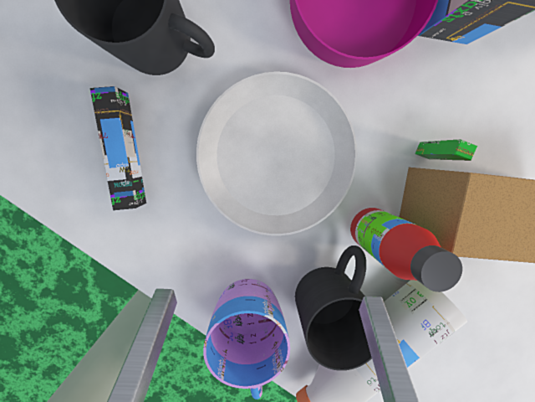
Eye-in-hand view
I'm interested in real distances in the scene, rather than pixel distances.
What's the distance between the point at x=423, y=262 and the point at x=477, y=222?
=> Approx. 0.071 meters.
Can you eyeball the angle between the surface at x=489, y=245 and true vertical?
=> Approx. 90 deg.
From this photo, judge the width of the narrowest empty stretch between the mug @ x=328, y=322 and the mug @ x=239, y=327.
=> Approx. 0.014 meters.
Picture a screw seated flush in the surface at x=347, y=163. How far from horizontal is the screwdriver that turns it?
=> Approx. 42 deg.
